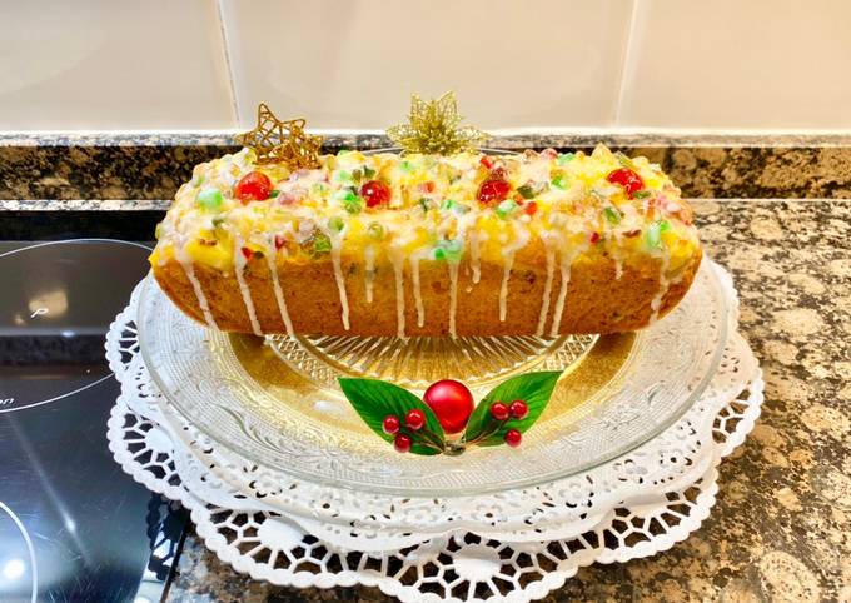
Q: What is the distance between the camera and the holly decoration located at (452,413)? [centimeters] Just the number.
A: 55.0
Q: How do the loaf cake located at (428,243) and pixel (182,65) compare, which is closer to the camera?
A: loaf cake located at (428,243)
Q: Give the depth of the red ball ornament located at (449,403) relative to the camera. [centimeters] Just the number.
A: 55.2
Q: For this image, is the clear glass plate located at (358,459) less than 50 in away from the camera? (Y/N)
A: Y
